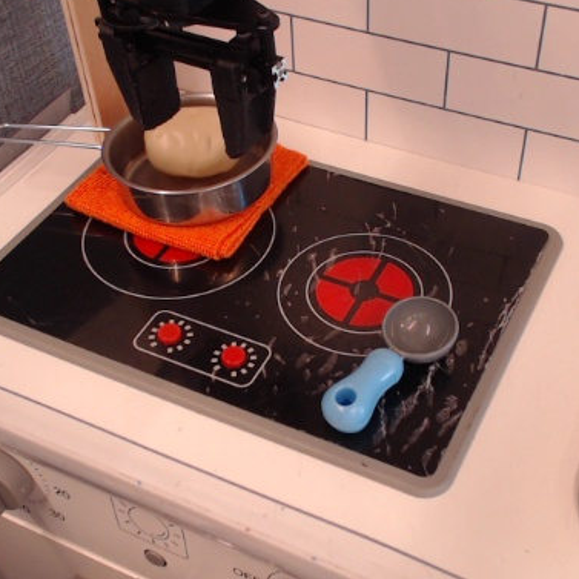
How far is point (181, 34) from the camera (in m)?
0.408
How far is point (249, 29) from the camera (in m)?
0.371
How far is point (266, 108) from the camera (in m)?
0.418
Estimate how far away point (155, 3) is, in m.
0.385
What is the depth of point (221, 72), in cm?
38.4
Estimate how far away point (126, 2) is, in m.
0.397
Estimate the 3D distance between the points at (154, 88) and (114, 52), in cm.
2.8
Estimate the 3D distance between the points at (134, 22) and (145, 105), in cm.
3.8
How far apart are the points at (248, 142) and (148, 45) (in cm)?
6.3
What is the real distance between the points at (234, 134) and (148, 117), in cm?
5.9
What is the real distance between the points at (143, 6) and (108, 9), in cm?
3.3
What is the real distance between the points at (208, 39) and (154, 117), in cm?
5.8
